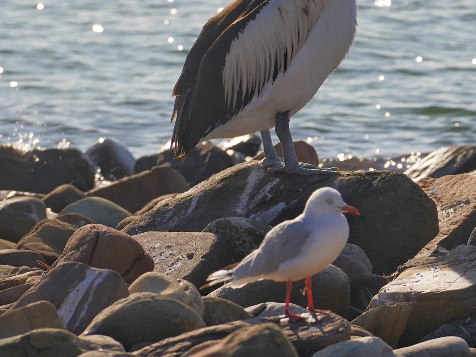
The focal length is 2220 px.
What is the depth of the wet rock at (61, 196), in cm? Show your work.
Edge pixels: (46, 206), (77, 188)
Actual size ≈ 31.4 cm
Size in the image = √((77 − 46)² + (206 − 188)²) = 36 px
Distance from the camera = focal length × actual size / size in the image = 2220 × 31.4 / 36 = 1936.3 cm
